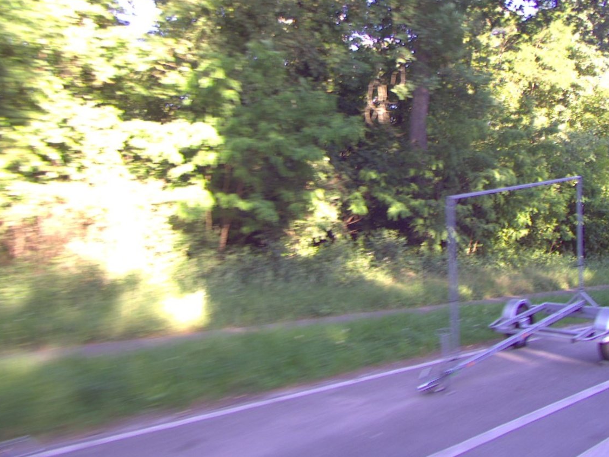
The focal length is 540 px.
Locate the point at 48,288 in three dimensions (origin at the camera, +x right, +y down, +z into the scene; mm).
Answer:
(-4322, 977, 8966)

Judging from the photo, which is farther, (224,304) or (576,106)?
(576,106)

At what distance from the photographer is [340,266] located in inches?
512

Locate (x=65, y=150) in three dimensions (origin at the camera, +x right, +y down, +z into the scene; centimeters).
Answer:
(-530, -166, 1184)

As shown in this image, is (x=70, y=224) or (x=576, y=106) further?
(x=576, y=106)

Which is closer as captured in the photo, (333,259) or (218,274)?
(218,274)

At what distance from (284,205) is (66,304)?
21.0 ft

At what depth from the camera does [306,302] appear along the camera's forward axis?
11.0 meters

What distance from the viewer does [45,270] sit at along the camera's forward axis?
386 inches

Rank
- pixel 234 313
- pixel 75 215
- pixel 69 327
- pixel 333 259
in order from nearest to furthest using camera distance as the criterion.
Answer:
pixel 69 327, pixel 234 313, pixel 75 215, pixel 333 259

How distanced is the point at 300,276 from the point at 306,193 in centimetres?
191

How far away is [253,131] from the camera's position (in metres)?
13.2

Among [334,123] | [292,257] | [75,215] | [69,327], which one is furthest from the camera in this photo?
[292,257]

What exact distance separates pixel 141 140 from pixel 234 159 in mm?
2640

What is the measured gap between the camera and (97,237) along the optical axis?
12514mm

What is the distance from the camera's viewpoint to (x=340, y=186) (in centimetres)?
1734

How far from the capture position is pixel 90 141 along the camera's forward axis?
1164 cm

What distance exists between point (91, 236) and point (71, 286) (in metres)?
2.67

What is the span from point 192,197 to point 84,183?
242cm

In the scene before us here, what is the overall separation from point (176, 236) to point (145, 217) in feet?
2.57

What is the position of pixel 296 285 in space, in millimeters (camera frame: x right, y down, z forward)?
(-211, 1231, 12002)

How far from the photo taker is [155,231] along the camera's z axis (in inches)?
451

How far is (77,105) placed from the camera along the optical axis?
1010cm
